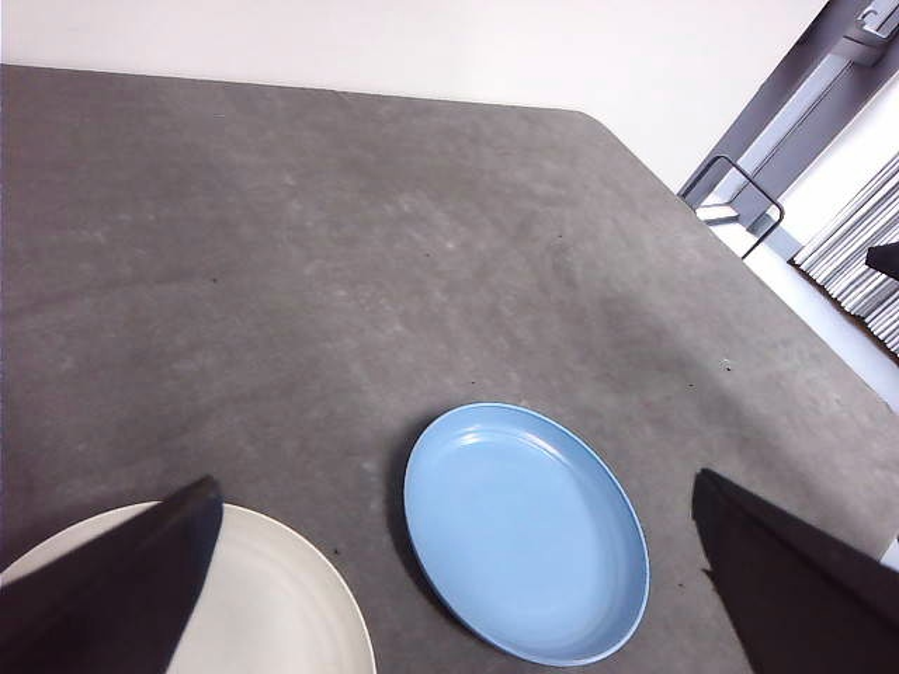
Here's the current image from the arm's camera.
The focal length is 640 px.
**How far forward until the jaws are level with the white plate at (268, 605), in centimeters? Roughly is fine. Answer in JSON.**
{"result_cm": 18}

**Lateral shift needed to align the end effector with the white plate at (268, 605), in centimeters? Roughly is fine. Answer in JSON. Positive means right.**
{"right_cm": -11}

